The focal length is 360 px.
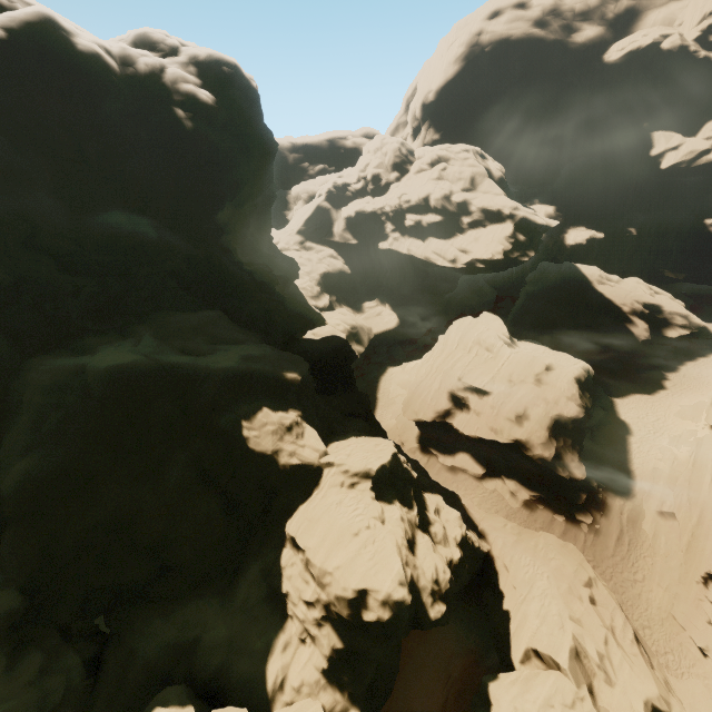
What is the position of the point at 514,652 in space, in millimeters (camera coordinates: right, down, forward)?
(7299, 13650, 16391)

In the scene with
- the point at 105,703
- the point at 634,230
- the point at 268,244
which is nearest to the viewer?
the point at 105,703

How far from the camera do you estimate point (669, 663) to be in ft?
64.3

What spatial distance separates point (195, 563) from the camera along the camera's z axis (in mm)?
16156

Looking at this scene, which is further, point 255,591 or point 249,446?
point 249,446

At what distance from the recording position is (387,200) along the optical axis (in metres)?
53.8

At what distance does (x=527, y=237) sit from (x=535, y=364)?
19140mm

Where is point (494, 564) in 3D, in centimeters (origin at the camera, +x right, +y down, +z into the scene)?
(812, 1223, 2088)

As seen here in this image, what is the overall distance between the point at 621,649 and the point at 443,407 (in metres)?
18.8

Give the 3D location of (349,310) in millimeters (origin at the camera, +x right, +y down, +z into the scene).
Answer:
(-877, -6459, 51031)

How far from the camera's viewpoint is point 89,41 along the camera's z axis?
25812 mm

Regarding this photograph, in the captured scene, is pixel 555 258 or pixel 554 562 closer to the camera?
pixel 554 562

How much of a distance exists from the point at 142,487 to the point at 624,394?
43.7m

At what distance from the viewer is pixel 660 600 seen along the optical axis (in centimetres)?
2202

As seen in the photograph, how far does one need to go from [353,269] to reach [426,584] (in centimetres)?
4937

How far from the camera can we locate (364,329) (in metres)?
47.7

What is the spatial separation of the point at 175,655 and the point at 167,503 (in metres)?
5.96

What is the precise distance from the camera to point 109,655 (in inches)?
596

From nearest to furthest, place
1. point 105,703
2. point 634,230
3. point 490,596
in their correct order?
point 105,703 < point 490,596 < point 634,230

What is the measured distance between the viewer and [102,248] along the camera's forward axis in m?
22.0

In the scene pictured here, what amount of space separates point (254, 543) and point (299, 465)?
427 centimetres

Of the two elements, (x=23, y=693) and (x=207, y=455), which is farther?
(x=207, y=455)

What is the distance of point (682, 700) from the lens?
18.2m
